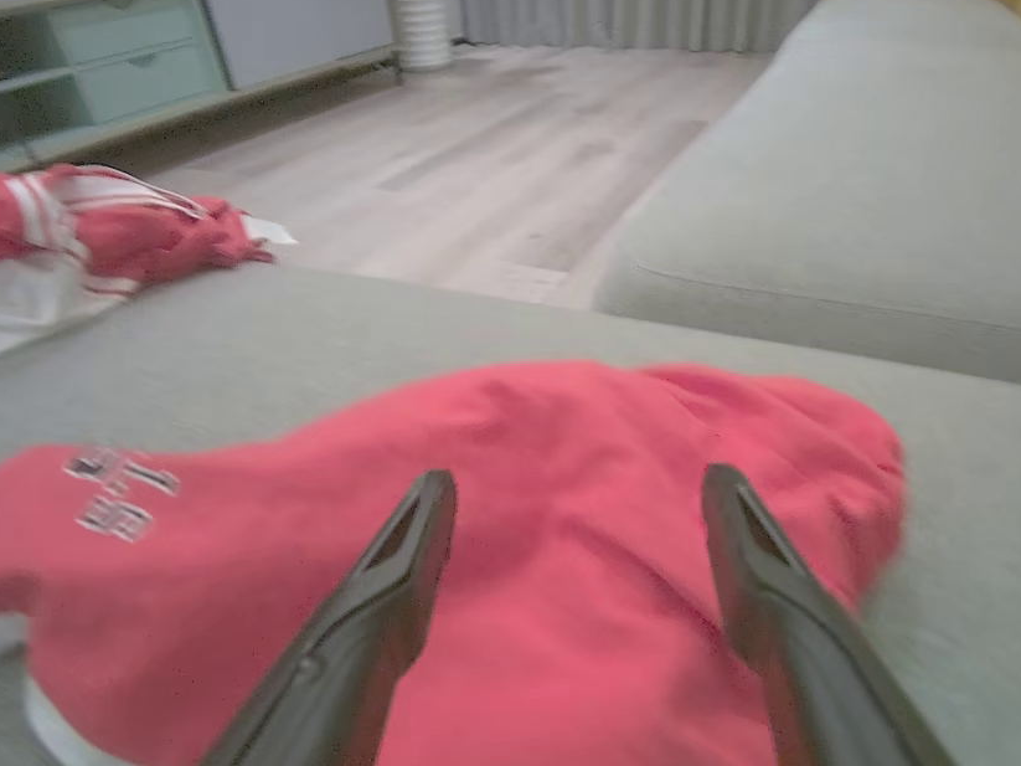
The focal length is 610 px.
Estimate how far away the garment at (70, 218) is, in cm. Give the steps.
True size ≈ 9.1 cm
Opposite edges: (52, 166), (102, 312)
Size in pixels = √((102 − 52)² + (312 − 166)²) = 154 px
Depth = focal length × true size / size in pixels = 610 × 9.1 / 154 = 36.0 cm
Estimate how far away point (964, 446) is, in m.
0.245
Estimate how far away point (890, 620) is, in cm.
18.0
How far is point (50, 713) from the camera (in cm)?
16.4
